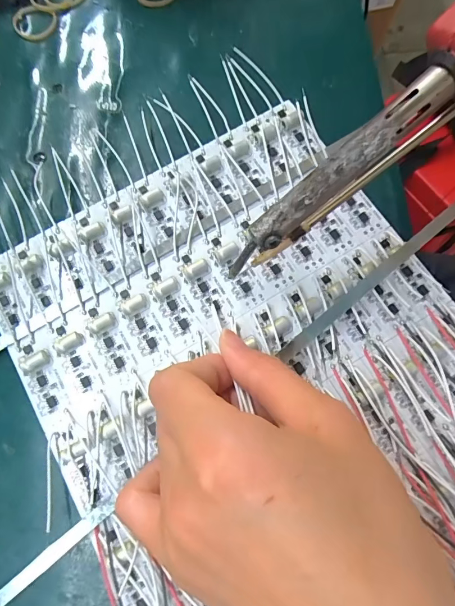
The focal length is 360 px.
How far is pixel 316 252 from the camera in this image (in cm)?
18.9

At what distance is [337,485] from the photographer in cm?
9.9

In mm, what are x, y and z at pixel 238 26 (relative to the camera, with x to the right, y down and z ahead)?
(7, -180, 234)

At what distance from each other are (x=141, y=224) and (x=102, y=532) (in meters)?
0.145

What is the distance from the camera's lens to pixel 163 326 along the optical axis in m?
0.180

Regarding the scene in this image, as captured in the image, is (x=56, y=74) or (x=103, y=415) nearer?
(x=103, y=415)

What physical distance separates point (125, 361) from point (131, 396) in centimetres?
1.7

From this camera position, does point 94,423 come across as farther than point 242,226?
No

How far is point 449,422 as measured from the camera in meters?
0.167

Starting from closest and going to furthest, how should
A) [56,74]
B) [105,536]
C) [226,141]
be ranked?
[105,536], [226,141], [56,74]

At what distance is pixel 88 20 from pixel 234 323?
0.231m

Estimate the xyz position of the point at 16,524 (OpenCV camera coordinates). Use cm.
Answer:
(-9.2, 9.7, 15.6)

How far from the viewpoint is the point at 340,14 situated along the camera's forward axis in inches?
9.08

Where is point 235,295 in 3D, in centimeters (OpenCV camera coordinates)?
(0.4, -0.4, 18.4)

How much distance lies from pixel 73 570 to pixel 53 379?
8.1cm

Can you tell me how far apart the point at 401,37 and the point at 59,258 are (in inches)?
55.51

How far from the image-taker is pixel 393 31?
3.728 ft

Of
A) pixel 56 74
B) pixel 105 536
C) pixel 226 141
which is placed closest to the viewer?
pixel 105 536

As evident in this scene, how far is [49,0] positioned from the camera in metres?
0.248

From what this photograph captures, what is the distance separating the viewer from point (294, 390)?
0.427 feet

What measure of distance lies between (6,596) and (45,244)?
157 millimetres

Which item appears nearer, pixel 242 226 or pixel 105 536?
pixel 105 536

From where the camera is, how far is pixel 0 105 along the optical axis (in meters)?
0.221
